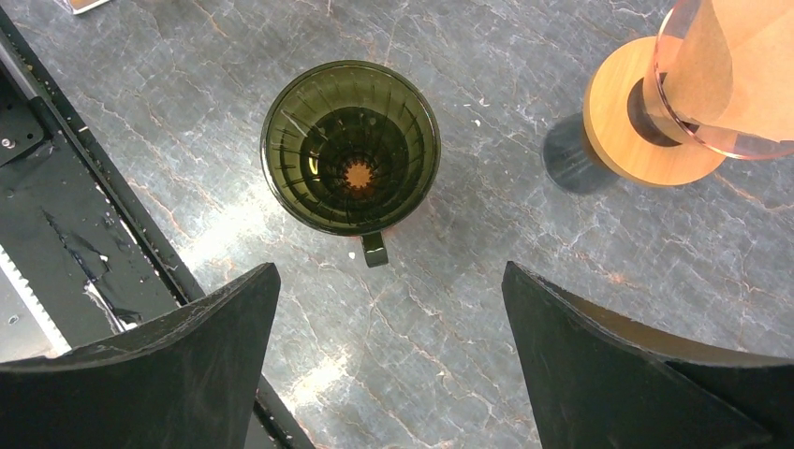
Question: How far is the brown paper coffee filter near [728, 86] from where the fingertips are?
Answer: 9.0 inches

Question: How far ahead of the fingertips is the wooden stand near [657, 166], measured along the gripper's pointing direction?
Answer: 5.8 inches

Question: Side offset from my fingertips to the wooden stand near [657, 166]?
Answer: right: 8.1 inches

